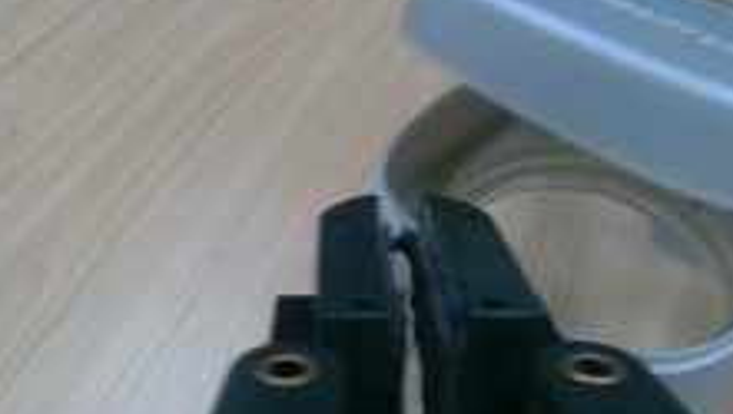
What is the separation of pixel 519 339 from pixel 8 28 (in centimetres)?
38.1

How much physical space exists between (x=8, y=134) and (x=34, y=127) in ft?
0.038

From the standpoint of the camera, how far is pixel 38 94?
34.0 centimetres

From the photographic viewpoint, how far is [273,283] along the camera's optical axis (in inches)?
10.03

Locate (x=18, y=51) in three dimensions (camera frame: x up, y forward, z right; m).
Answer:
(0.078, 0.366, -0.176)

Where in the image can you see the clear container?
(641,283)

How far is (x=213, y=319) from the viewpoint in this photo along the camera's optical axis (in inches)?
9.62

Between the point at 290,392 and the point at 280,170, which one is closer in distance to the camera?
the point at 290,392

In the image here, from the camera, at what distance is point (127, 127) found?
1.050ft

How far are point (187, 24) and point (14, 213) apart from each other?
0.141 m

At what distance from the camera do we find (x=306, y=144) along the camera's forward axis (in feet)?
1.005

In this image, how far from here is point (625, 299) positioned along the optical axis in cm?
24.2

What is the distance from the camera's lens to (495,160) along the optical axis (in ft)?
0.607

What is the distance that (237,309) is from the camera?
0.810 feet

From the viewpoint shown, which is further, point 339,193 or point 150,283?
point 339,193

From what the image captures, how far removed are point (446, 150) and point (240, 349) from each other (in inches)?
4.00

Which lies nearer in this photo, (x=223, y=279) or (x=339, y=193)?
(x=223, y=279)

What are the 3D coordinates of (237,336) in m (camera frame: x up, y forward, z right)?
(-0.044, 0.239, -0.044)
